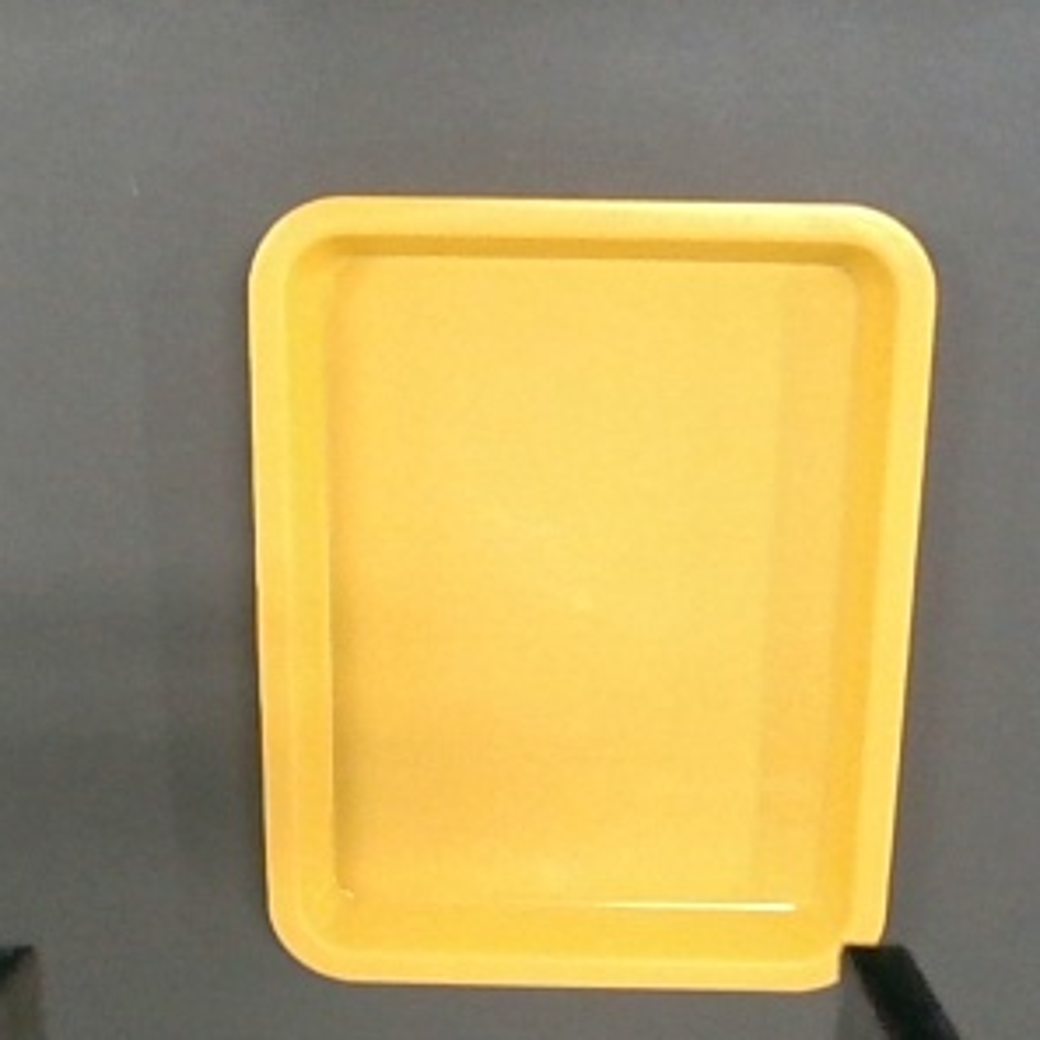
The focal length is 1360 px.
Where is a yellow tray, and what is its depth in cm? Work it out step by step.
Location: (590, 449)
Edge pixels: (576, 981), (593, 204)
Span in the image = sqrt((593 - 576)**2 + (981 - 204)**2) = 777 px
Actual span ~ 32.9 cm
Distance from the camera = focal length * actual span / span in the image = 1360 * 32.9 / 777 = 57.6 cm
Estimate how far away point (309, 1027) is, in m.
0.627
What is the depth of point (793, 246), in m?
0.528
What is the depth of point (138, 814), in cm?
60.6
